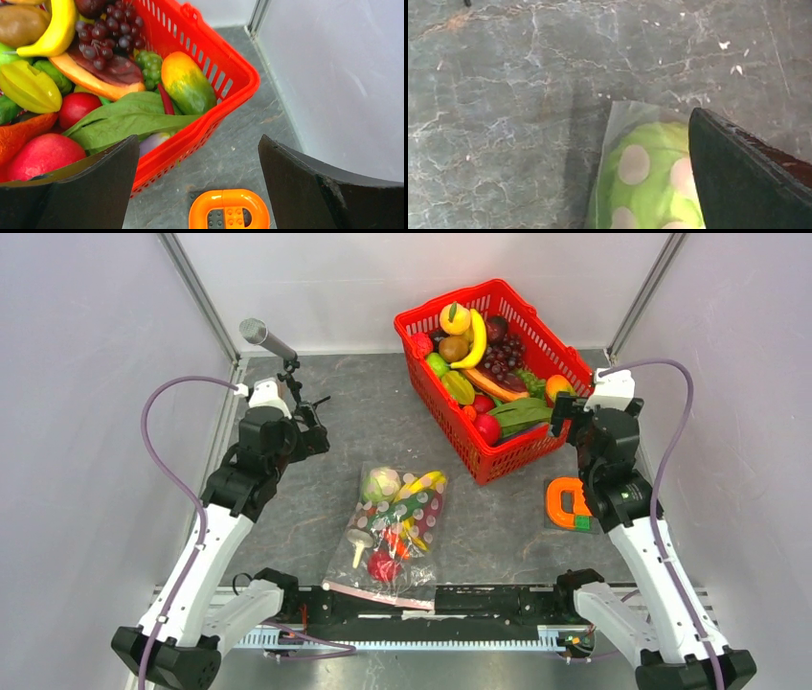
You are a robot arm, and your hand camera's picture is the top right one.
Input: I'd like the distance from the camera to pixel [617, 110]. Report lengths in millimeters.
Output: About 361 mm.
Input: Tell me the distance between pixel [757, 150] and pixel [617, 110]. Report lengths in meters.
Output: I'd say 0.245 m.
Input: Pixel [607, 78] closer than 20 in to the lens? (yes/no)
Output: Yes.
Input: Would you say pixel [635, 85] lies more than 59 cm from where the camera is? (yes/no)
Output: No.
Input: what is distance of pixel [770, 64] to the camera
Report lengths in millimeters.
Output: Depth: 469 mm.
